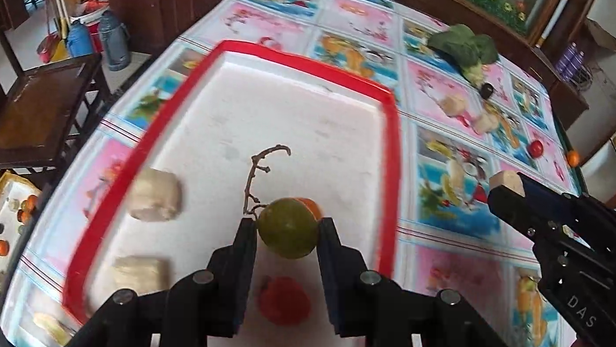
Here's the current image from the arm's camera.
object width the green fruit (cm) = 2
